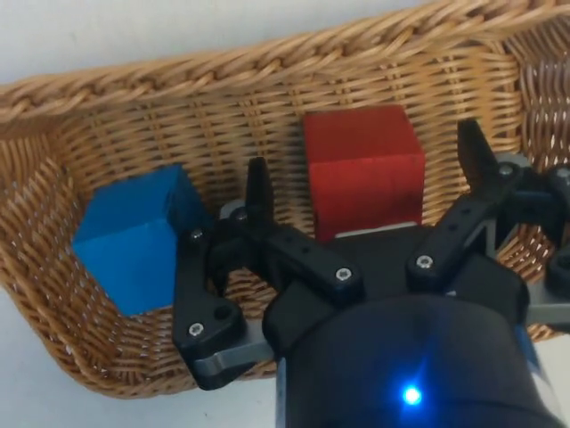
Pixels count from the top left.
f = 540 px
Q: Of pixel (116, 239) and pixel (405, 27), which lies nearer to the camera? Answer in a sentence.
A: The nearer one is pixel (405, 27).
Q: What's the 3D distance pixel (35, 156) to pixel (411, 47)? Answer in a sentence.
A: That's roughly 0.185 meters.
Q: For this image, determine the depth of pixel (85, 384). Answer in a sentence.
A: That's 0.309 meters.
